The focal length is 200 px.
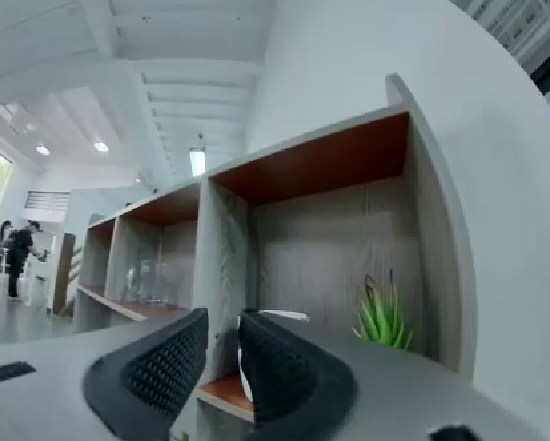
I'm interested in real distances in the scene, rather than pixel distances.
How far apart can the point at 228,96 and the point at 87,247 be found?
192.6 cm

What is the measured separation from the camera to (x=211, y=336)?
22.5cm

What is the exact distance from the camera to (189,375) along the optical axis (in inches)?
2.83

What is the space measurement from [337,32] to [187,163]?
2897 mm

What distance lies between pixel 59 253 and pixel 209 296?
3.500 m

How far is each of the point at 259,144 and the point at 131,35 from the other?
4.656 feet

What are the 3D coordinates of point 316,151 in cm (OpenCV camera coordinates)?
(4.8, -7.6, 21.9)

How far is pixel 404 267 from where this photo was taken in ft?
0.828

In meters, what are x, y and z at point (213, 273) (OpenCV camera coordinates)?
(-0.076, 0.070, 0.246)

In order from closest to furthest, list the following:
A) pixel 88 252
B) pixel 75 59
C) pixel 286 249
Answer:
pixel 286 249 → pixel 88 252 → pixel 75 59

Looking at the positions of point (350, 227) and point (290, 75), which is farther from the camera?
point (290, 75)

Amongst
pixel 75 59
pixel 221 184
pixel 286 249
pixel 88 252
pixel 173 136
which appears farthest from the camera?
pixel 173 136

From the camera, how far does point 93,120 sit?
2.176 m

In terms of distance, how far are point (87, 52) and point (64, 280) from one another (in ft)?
10.084

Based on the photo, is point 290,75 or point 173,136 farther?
point 173,136

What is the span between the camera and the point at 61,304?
182.2cm

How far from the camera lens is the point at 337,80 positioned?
49.3 centimetres

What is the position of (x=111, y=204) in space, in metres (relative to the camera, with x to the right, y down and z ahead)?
(-3.125, -0.277, 3.047)

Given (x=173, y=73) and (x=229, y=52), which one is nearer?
(x=229, y=52)

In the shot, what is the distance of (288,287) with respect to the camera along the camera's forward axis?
0.316 metres

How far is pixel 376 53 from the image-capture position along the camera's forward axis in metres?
0.344

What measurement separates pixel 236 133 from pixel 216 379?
8.394 ft

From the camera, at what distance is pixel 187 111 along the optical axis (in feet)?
6.275
